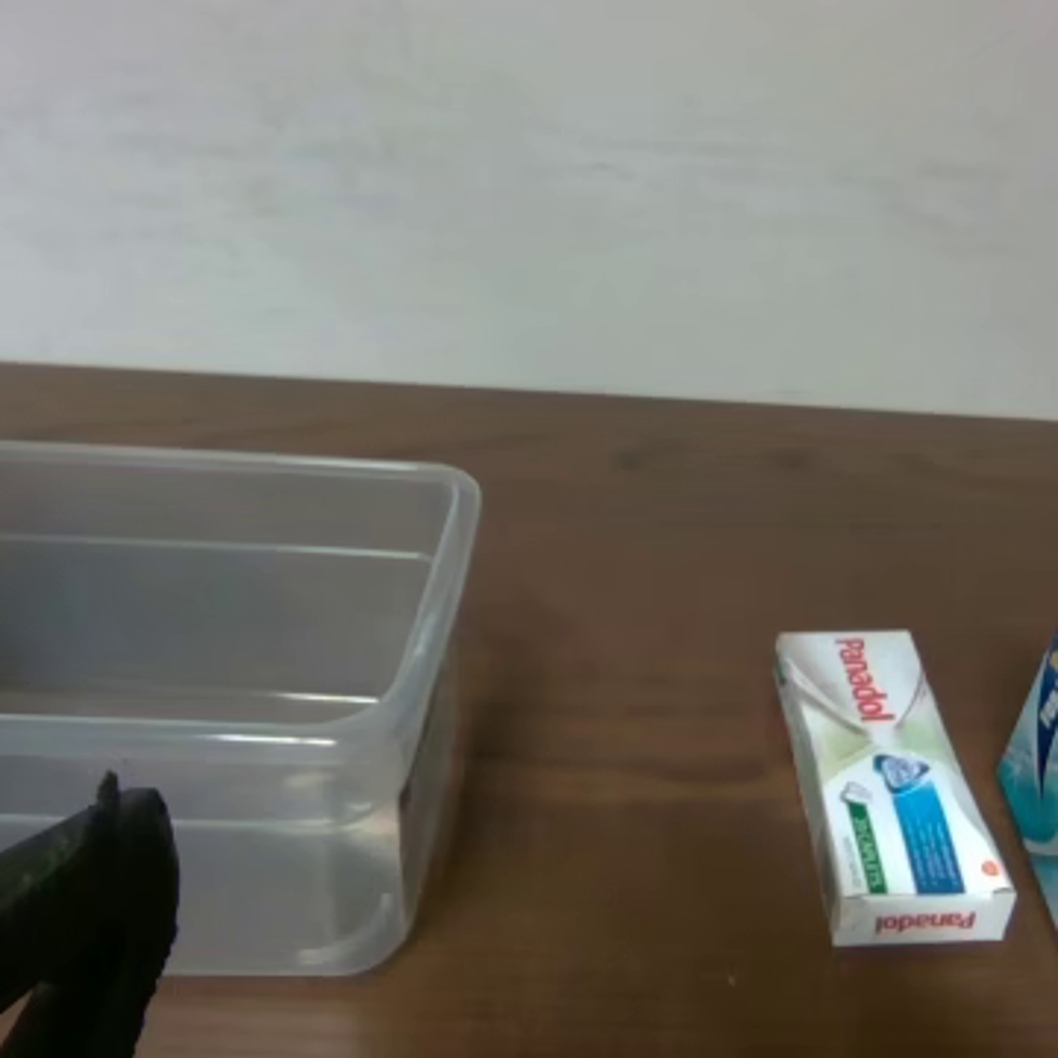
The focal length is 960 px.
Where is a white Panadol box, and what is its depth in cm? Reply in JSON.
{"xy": [918, 883], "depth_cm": 27.0}
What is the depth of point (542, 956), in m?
0.272
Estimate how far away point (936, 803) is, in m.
0.292
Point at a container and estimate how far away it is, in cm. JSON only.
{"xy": [177, 606], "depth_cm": 33.7}
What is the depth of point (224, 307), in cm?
59.0
